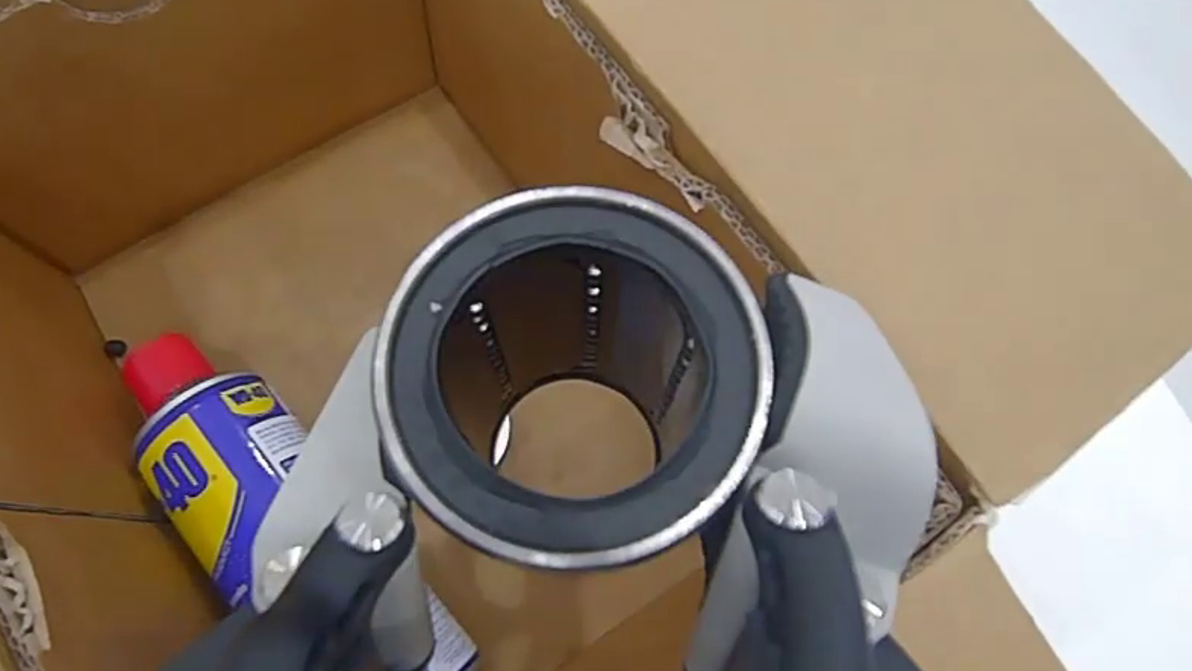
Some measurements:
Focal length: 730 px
Q: Ignore everything else; how wide is the cylindrical bearing?
[A] 10.4 centimeters
[B] 5.1 centimeters
A: [B] 5.1 centimeters
Q: For this photo, is the cylindrical bearing or the box closer to the camera?
[A] the box
[B] the cylindrical bearing
A: [B] the cylindrical bearing
